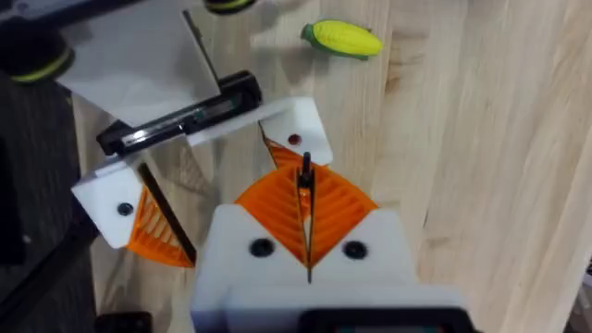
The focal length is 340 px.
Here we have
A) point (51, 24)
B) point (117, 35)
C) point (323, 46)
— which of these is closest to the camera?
point (51, 24)

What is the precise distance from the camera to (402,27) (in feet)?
1.30

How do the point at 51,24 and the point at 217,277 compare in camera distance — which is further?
the point at 217,277

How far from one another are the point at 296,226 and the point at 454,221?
40.5 centimetres

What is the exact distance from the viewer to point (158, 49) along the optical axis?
0.14 metres

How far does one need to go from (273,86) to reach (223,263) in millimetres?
293

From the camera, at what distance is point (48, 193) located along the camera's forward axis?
1236mm

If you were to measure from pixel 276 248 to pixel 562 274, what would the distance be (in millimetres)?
625

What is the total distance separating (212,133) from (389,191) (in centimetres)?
31.1

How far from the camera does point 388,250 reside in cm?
13.8

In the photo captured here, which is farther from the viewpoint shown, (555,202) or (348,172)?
(555,202)

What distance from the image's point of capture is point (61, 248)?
1.048 ft

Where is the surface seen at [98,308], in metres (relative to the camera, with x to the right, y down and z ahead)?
(-0.265, 0.194, 0.444)

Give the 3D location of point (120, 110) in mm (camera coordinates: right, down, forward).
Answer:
(-90, -26, 170)

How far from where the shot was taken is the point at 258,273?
0.13 m

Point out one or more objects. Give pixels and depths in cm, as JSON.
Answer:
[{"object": "vegetable", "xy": [340, 39], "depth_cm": 36.2}]

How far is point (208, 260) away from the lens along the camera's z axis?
13.2cm

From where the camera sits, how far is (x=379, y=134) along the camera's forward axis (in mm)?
432
